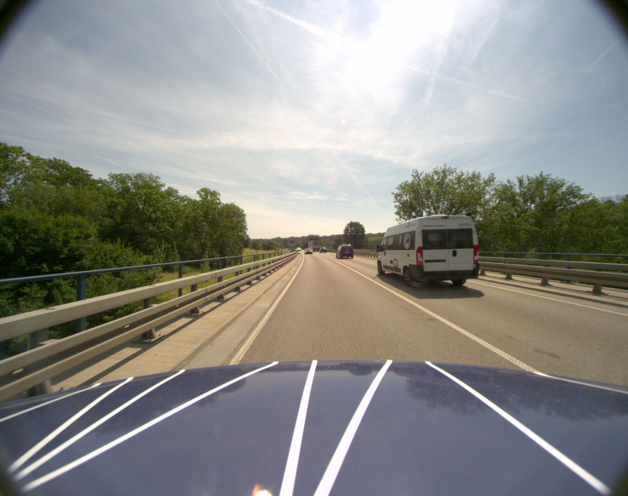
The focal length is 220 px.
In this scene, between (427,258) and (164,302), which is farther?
(427,258)

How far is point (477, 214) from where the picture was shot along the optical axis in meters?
5.72

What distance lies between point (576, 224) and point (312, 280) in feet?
247

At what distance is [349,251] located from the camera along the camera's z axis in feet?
87.0

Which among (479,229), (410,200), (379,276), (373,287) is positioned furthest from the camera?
(410,200)

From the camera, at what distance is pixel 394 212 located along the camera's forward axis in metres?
41.8

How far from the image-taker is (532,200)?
165 feet

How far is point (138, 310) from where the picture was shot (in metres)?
3.21

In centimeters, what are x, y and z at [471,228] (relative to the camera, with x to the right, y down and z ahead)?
(404, -55, 569)

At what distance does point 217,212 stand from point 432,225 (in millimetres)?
55817

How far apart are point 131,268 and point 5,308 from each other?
770 centimetres

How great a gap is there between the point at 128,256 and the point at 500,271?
28330mm

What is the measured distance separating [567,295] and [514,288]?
2378 millimetres

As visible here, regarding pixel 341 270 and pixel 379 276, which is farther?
pixel 341 270

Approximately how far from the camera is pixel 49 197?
35.6m

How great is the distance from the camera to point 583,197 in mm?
50492

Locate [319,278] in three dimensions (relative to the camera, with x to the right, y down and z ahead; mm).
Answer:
(227, 1500, 12000)

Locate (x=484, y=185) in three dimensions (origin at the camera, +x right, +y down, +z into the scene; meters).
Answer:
(31.34, -12.02, 40.91)

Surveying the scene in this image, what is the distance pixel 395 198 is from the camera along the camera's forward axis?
1676 inches

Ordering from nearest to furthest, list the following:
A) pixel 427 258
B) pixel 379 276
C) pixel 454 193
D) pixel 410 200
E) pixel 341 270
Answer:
1. pixel 427 258
2. pixel 379 276
3. pixel 341 270
4. pixel 454 193
5. pixel 410 200

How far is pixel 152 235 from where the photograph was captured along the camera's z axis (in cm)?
4655

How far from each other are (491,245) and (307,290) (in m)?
5.95

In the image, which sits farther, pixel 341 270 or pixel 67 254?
pixel 67 254
